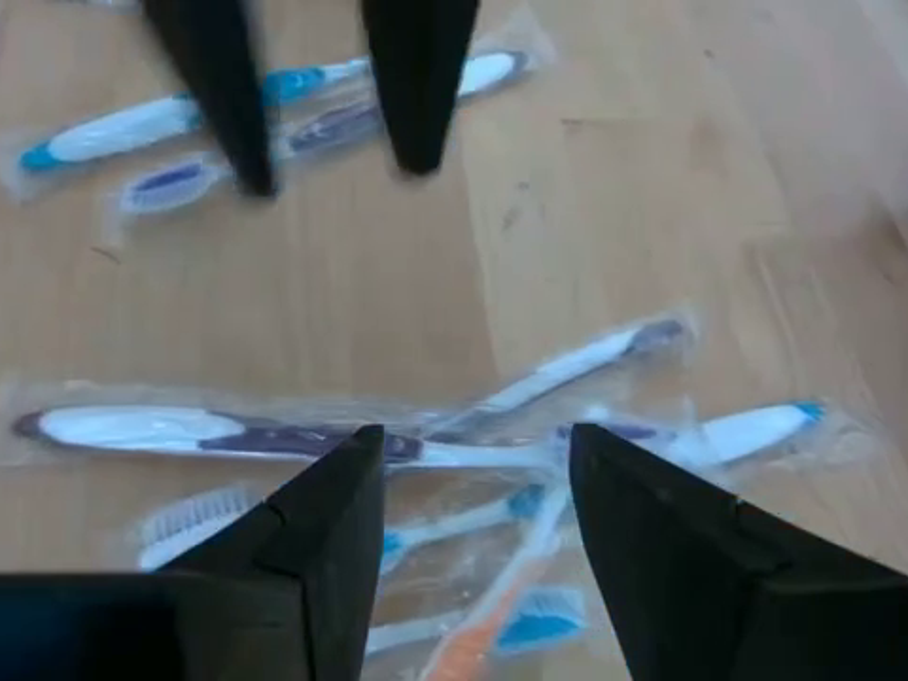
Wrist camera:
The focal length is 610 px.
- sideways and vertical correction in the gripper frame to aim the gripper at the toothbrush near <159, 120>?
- Left 4.3 in, up 2.1 in
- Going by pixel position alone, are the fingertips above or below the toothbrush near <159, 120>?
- Below
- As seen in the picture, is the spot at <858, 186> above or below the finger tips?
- Above
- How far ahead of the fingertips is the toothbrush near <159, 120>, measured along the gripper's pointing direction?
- Approximately 6.0 in
